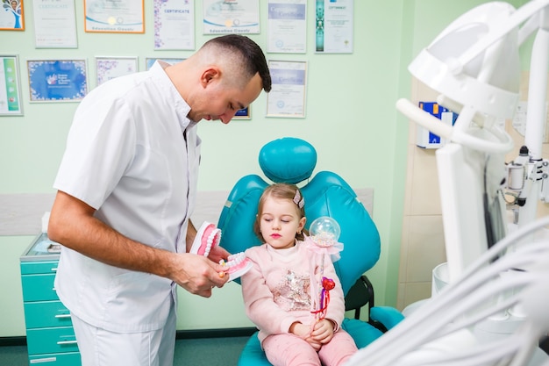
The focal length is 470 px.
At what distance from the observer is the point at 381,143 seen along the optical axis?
2711mm

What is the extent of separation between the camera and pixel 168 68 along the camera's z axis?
150 cm

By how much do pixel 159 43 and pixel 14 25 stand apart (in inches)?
28.4

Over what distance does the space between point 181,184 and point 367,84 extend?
150cm

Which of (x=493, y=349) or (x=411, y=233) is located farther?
(x=411, y=233)

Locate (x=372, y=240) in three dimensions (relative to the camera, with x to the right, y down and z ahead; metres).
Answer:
(0.41, 0.24, 1.98)

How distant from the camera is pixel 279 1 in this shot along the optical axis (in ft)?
8.16

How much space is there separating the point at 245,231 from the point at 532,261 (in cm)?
160

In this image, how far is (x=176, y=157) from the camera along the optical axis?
1.47 metres

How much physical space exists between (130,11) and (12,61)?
65 centimetres

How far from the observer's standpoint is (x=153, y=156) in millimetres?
1381

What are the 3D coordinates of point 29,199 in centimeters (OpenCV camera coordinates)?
(-132, 9, 255)

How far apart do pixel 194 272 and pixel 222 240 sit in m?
0.62

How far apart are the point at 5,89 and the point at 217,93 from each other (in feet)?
5.28

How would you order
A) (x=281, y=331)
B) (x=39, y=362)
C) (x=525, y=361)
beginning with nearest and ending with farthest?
1. (x=525, y=361)
2. (x=281, y=331)
3. (x=39, y=362)

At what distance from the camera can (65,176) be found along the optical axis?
1.23m

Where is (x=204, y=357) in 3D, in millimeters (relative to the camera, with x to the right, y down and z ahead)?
(-395, 989, 2684)

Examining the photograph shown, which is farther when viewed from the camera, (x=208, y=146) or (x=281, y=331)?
(x=208, y=146)

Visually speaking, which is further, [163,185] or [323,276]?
[323,276]

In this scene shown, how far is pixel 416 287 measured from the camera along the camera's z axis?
2789 millimetres

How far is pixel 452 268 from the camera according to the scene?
0.61m

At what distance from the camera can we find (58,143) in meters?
2.53

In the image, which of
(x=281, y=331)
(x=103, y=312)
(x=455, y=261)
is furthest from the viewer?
(x=281, y=331)
